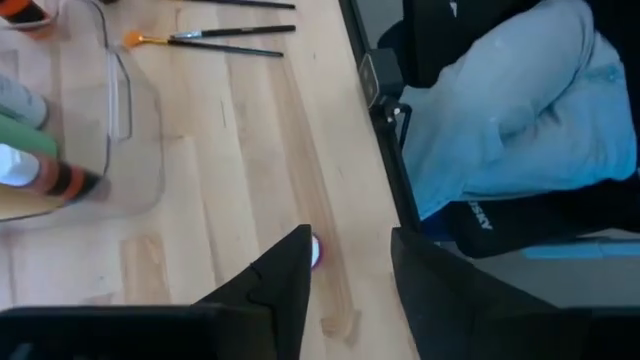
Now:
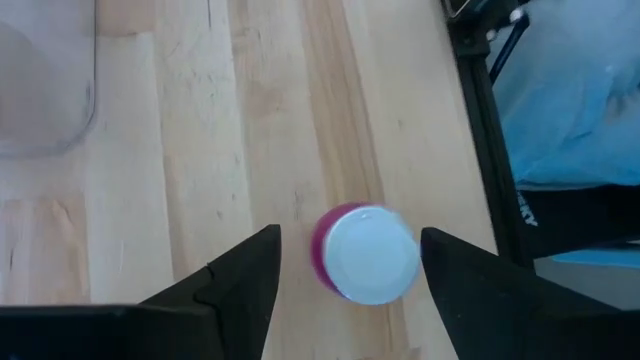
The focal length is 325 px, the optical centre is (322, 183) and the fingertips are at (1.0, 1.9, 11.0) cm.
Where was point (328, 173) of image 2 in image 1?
[300, 211]
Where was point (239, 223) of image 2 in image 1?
[250, 243]
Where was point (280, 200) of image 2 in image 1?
[272, 228]
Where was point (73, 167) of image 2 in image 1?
[154, 218]
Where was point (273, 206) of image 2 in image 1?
[269, 231]
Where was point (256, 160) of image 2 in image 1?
[257, 205]
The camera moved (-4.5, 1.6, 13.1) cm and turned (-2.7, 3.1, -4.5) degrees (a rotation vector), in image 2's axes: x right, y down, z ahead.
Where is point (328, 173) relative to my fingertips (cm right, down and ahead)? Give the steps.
Match in image 1: (300, 211)
Lens distortion: small
Without the rotation = (300, 211) rotated by (2.7, -3.1, 4.5) degrees = (281, 193)
Parallax in x = 281 − 328 = -47 px
Pixels from centre = 281 − 322 = -41 px
Depth = (focal length × move right − pixels from centre × move ahead) ÷ parallax = (325 × (-4.5) − (-41) × 13.1) ÷ (-47) = (-1462.5 − (-537.1)) ÷ (-47) = -925.4 ÷ (-47) = 19.7 cm
Right of the camera = (x − centre x) × depth ÷ focal length = (328 − 322) × 19.7 ÷ 325 = 0.4 cm
Down from the camera = (y − centre y) × depth ÷ focal length = (173 − 183) × 19.7 ÷ 325 = -0.6 cm
From the fingertips = (right, down, depth) − fingertips = (0.4, -0.6, 19.7) − (1.0, 1.9, 11.0) = (-0.6, -2.5, 8.7) cm
Would the fingertips close on that exact spot? no
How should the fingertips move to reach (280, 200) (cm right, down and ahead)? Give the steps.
Match in image 1: (272, 228)
Lens distortion: small
Without the rotation = (272, 228) rotated by (2.7, -3.1, 4.5) degrees = (251, 208)
Parallax in x = 251 − 280 = -29 px
Pixels from centre = 251 − 322 = -71 px
Depth = (focal length × move right − pixels from centre × move ahead) ÷ parallax = (325 × (-4.5) − (-71) × 13.1) ÷ (-29) = (-1462.5 − (-930.1)) ÷ (-29) = -532.4 ÷ (-29) = 18.4 cm
Right of the camera = (x − centre x) × depth ÷ focal length = (280 − 322) × 18.4 ÷ 325 = -2.4 cm
Down from the camera = (y − centre y) × depth ÷ focal length = (200 − 183) × 18.4 ÷ 325 = 1.0 cm
From the fingertips = (right, down, depth) − fingertips = (-2.4, 1.0, 18.4) − (1.0, 1.9, 11.0) = (-3.4, -0.9, 7.4) cm
Would the fingertips close on that exact spot? no
